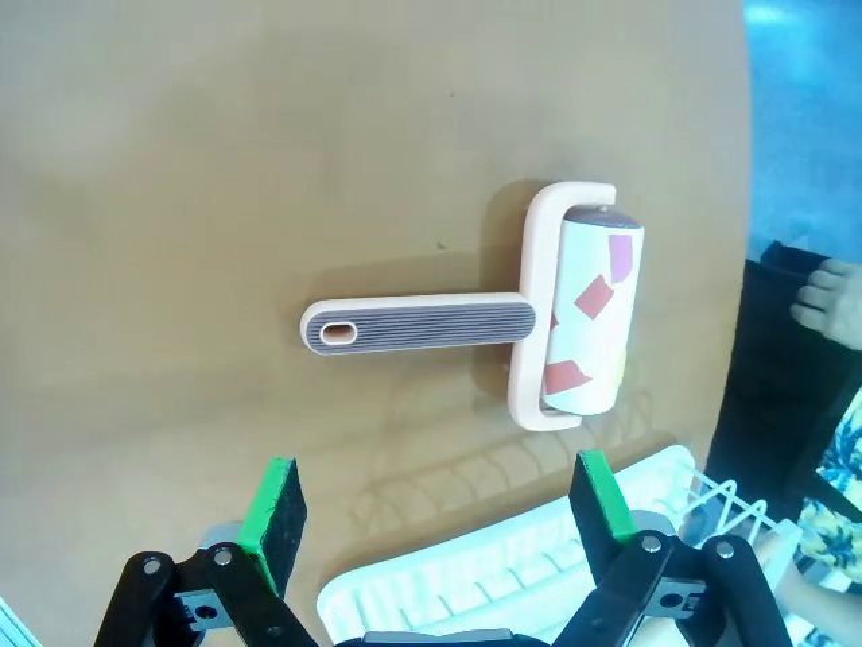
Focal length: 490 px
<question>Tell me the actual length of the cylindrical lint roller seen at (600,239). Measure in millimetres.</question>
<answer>The longest visible dimension of the cylindrical lint roller seen at (600,239) is 107 mm.</answer>
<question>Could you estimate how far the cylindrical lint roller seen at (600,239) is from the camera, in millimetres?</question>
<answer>Seen from the camera, the cylindrical lint roller seen at (600,239) lies at a depth of 221 mm.</answer>
